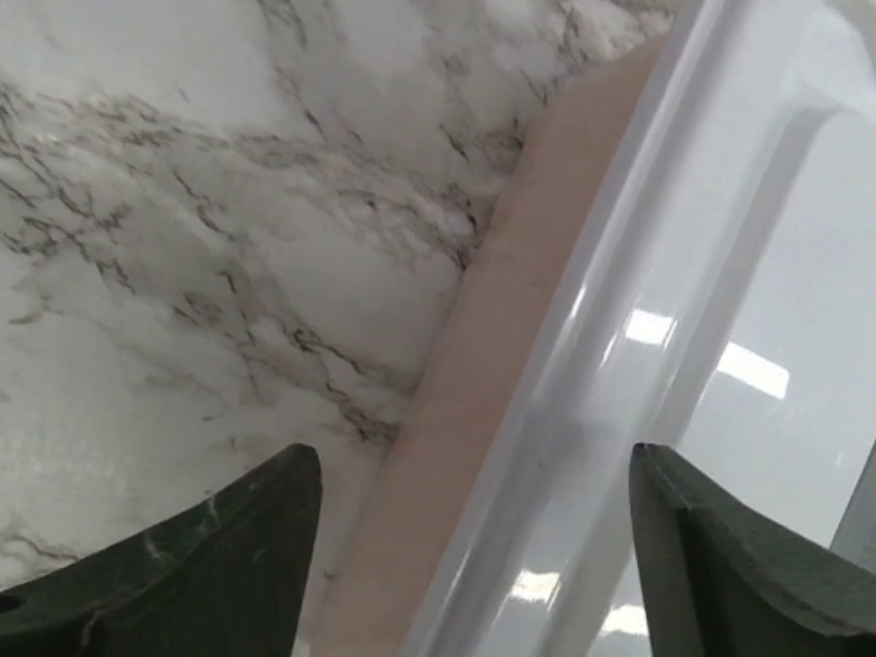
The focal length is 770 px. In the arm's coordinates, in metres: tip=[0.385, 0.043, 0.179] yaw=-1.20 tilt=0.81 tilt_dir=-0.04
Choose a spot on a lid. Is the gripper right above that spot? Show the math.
Lid: at (859, 283)
Spot straight below the gripper: (332, 359)
Gap right in the image ≈ 0.095 m
Gap up in the image ≈ 0.033 m
Image right, in the arm's axes = (cos(yaw), sin(yaw)) = (cos(-1.20), sin(-1.20)) = (0.362, -0.932)
Image up, in the arm's axes = (-sin(yaw), cos(yaw)) = (0.932, 0.362)
Move = gap right · image right + gap up · image up = 0.095 · (0.362, -0.932) + 0.033 · (0.932, 0.362) = (0.065, -0.077) m
Goal = tip + move = (0.385, 0.043) + (0.065, -0.077) = (0.450, -0.034) m
Distance to move = √(0.065² + (-0.077)²) = 0.101 m
Lined up (within 0.02 m)? 0.101 ≥ 0.02, so no
